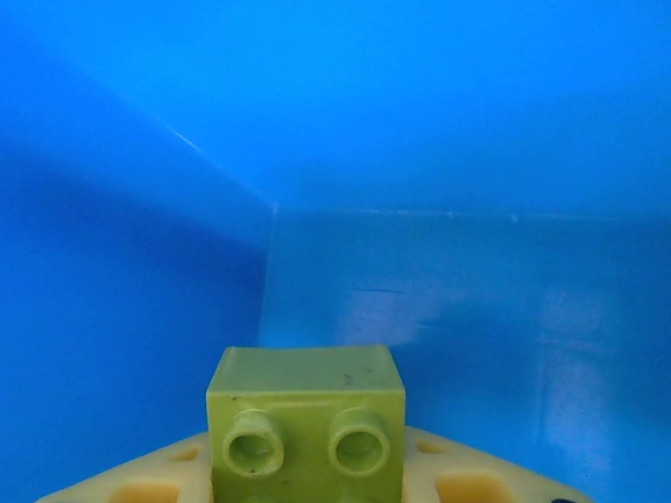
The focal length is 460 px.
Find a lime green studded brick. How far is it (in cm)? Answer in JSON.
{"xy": [308, 422], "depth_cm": 7.2}
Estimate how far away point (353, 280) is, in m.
0.140
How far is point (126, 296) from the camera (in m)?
0.095
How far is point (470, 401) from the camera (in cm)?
12.5
